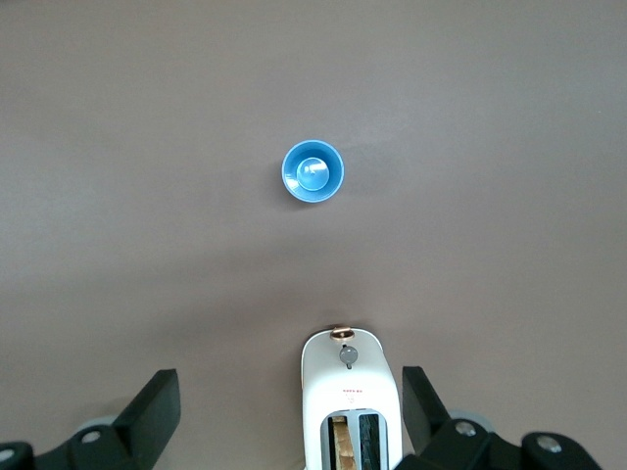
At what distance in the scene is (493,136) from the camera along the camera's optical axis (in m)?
0.603

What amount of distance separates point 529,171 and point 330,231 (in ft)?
1.105

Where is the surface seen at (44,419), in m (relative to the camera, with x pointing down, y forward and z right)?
(0.327, 0.670, -0.484)

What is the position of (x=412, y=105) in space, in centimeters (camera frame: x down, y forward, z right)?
(-20.8, 59.8, 15.3)

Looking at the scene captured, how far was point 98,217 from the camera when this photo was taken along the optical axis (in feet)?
2.043

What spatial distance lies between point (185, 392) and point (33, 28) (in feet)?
2.088

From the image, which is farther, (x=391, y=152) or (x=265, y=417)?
(x=265, y=417)

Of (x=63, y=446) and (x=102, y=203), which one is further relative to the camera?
(x=102, y=203)

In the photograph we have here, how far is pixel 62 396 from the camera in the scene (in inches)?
26.13

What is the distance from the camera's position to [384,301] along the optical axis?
2.104 ft

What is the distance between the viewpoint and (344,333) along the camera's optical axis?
61.6cm

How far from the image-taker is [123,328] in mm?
648

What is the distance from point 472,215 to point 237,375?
483 millimetres

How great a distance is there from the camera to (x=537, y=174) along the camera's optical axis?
611 millimetres

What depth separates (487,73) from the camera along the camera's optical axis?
0.590m

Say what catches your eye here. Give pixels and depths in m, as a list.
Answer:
- toaster (351, 401): 0.483 m

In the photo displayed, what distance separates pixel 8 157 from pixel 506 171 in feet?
2.649
